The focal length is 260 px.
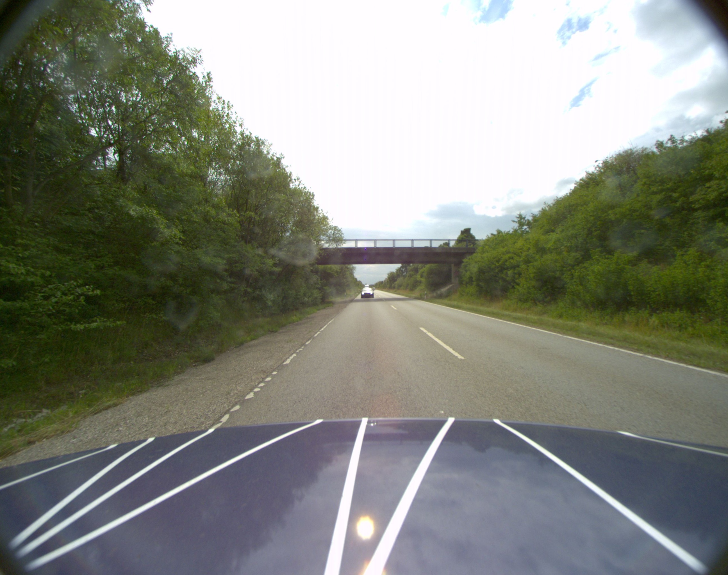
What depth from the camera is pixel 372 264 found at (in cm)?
3852

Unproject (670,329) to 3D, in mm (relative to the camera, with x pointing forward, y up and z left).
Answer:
(7819, -1198, -9337)

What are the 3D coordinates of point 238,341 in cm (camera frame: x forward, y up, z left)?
(931, -186, 463)

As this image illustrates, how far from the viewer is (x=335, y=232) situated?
1114 inches

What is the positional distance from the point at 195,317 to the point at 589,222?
2028 centimetres

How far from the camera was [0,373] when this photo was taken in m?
3.85

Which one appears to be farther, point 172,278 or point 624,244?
point 624,244

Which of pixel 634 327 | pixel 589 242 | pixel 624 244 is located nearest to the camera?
pixel 634 327

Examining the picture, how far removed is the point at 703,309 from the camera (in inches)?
314

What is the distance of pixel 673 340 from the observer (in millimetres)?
7183

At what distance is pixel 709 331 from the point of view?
7.12 m

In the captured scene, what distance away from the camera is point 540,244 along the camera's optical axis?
1864cm

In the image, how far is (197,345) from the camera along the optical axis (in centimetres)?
806

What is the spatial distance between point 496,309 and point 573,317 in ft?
20.3

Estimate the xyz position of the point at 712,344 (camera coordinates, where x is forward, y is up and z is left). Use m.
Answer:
(6.53, -1.39, -8.88)

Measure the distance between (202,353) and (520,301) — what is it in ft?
57.1

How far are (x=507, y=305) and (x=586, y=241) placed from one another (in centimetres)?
541

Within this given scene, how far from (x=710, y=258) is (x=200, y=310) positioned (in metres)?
18.8

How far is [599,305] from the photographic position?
1083 centimetres

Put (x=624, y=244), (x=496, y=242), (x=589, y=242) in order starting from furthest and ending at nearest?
(x=496, y=242), (x=589, y=242), (x=624, y=244)

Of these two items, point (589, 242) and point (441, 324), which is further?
point (589, 242)

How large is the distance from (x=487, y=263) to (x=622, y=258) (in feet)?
35.0

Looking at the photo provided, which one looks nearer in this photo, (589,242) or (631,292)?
(631,292)
